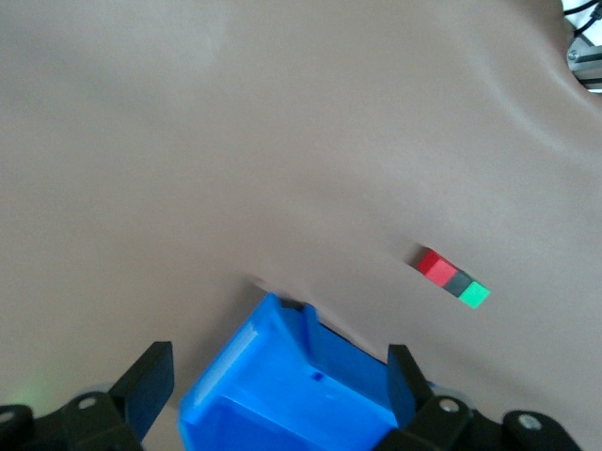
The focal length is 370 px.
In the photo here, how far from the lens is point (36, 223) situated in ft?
1.659

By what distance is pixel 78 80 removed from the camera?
45.0 cm

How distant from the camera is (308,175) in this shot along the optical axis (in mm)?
498

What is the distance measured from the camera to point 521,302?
22.56 inches

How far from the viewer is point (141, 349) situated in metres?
0.577

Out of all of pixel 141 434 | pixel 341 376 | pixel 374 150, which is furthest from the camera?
pixel 374 150

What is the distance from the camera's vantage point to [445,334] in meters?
0.588

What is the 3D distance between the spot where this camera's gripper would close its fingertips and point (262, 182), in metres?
0.361

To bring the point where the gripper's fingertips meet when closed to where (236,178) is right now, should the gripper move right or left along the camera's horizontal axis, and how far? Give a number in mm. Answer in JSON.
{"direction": "left", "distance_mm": 81}

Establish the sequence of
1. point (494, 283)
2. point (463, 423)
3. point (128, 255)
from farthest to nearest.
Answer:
point (494, 283) > point (128, 255) > point (463, 423)

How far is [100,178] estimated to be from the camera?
0.489 metres

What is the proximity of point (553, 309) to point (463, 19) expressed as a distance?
45.8 centimetres

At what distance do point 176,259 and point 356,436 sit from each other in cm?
44.5

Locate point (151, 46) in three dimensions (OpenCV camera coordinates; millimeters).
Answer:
(-185, -223, 440)

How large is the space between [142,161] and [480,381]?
641 millimetres

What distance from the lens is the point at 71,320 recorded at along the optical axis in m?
0.556

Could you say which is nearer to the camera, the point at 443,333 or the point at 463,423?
the point at 463,423

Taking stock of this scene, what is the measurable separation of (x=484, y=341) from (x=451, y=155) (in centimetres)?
31.7

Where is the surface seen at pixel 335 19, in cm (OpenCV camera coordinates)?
(3.8, -25.5, 43.8)

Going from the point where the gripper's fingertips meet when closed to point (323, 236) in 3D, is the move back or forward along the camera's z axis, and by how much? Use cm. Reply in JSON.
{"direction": "forward", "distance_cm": 36.3}

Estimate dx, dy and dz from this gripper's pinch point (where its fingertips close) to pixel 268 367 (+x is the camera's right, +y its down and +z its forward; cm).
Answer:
(-4.7, 16.4, 42.9)

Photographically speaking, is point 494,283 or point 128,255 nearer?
point 128,255

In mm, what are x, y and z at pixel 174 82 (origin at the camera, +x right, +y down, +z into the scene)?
(-162, -185, 455)

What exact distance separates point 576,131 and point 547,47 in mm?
120

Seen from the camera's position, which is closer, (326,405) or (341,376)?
(341,376)

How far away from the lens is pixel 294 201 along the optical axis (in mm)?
509

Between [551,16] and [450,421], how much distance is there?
529 millimetres
